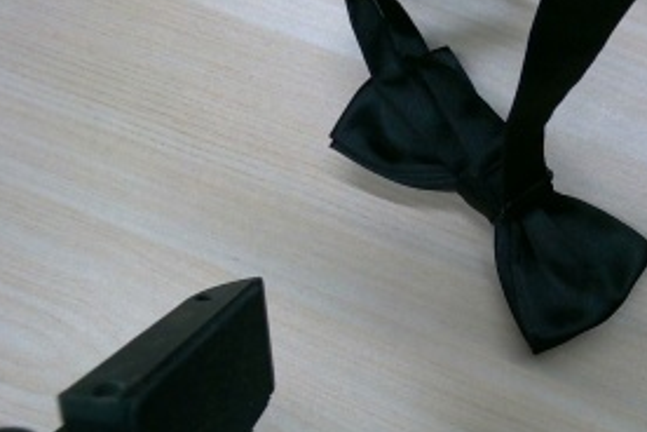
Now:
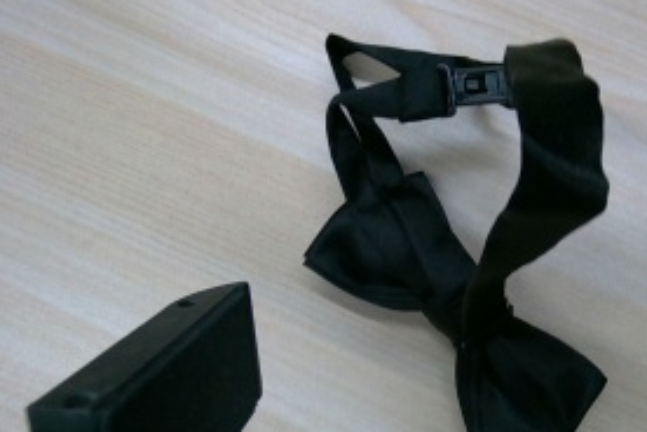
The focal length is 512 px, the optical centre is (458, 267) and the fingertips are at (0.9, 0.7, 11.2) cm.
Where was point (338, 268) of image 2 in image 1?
[367, 147]
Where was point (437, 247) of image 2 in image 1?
[468, 115]
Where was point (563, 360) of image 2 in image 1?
[607, 232]
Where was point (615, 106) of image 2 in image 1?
out of view
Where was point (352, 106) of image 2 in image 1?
out of view
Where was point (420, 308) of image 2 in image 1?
[454, 186]
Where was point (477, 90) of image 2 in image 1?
out of view
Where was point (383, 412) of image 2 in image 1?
[421, 298]
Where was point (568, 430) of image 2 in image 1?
[616, 303]
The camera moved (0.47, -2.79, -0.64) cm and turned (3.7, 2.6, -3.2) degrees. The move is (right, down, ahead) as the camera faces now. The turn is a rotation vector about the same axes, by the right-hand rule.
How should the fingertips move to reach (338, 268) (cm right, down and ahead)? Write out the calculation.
In image 1: (367, 147)
Lens distortion: small
Corrected for the turn = (367, 147) rotated by (-3.7, -2.6, 3.2) degrees = (350, 175)
Parallax in y = 175 - 268 = -93 px
Pixels from centre = 175 - 267 = -92 px
Depth = (focal length × move down - pixels from centre × move ahead) / parallax = (512 × (-2.79) - (-92) × (-0.64)) / (-93) = (-1428.48 - 58.88) / (-93) = -1487.36 / (-93) = 16.0 cm
Right of the camera = (x - centre x) × depth / focal length = (338 - 458) × 16.0 / 512 = -3.8 cm
Down from the camera = (y - centre y) × depth / focal length = (268 - 267) × 16.0 / 512 = 0.0 cm
From the fingertips = (right, down, depth) - fingertips = (-3.8, 0.0, 16.0) - (0.9, 0.7, 11.2) = (-4.7, -0.7, 4.8) cm
Between the fingers? no
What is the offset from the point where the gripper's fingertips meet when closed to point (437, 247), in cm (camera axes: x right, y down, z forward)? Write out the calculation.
In image 1: (468, 115)
Lens distortion: small
Corrected for the turn = (468, 115) rotated by (-3.7, -2.6, 3.2) degrees = (452, 150)
Parallax in y = 150 - 247 = -97 px
Pixels from centre = 150 - 267 = -117 px
Depth = (focal length × move down - pixels from centre × move ahead) / parallax = (512 × (-2.79) - (-117) × (-0.64)) / (-97) = (-1428.48 - 74.88) / (-97) = -1503.36 / (-97) = 15.5 cm
Right of the camera = (x - centre x) × depth / focal length = (437 - 458) × 15.5 / 512 = -0.6 cm
Down from the camera = (y - centre y) × depth / focal length = (247 - 267) × 15.5 / 512 = -0.6 cm
From the fingertips = (right, down, depth) - fingertips = (-0.6, -0.6, 15.5) - (0.9, 0.7, 11.2) = (-1.5, -1.3, 4.3) cm
Between the fingers? no
